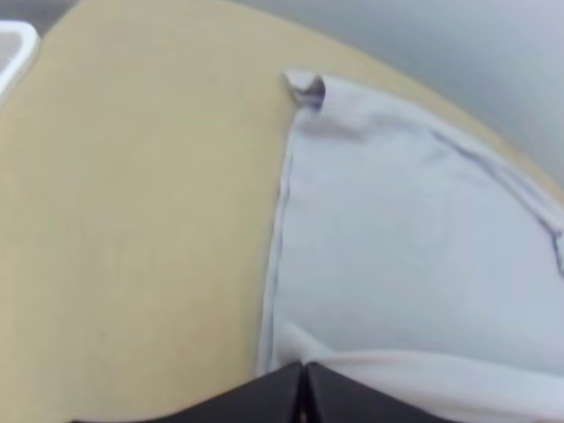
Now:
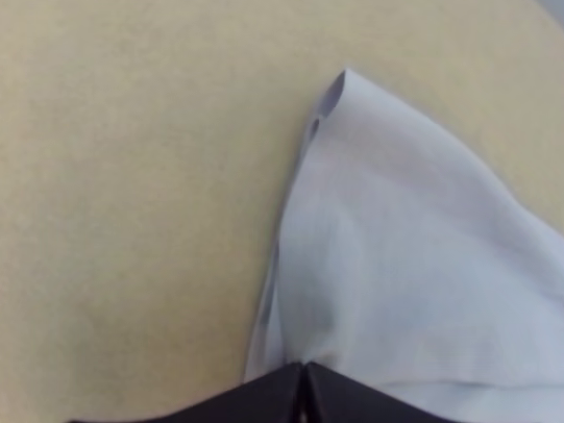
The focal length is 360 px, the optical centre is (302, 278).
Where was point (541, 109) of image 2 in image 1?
[417, 182]
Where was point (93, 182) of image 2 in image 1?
[104, 257]
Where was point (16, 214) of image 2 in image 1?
[59, 271]
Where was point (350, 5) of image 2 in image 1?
[254, 138]
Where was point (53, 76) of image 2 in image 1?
[78, 193]
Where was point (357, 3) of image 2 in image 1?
[259, 135]
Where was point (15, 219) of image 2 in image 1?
[58, 274]
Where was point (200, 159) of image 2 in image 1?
[162, 245]
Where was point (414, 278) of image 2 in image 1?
[293, 310]
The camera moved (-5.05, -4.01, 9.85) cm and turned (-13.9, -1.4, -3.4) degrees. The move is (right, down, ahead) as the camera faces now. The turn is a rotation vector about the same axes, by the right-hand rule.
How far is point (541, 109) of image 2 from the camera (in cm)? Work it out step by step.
Match in image 1: (417, 182)
Lens distortion: too large to triangulate
Depth by eye ≈ 20.6 cm
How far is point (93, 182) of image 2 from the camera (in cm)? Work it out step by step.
Match in image 1: (104, 257)
Lens distortion: too large to triangulate
Depth by eye ≈ 11.6 cm
